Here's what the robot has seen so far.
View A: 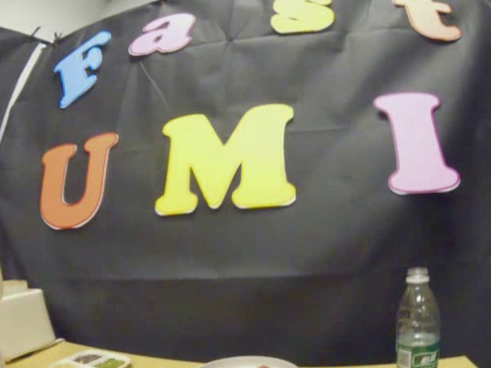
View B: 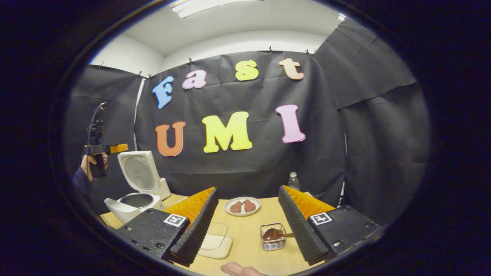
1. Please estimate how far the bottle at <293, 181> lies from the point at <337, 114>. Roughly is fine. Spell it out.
seventy-four centimetres
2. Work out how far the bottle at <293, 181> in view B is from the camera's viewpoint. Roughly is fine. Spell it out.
fifty-two centimetres
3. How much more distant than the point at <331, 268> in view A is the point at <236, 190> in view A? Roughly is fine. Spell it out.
twelve centimetres
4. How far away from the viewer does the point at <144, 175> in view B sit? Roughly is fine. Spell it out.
forty centimetres
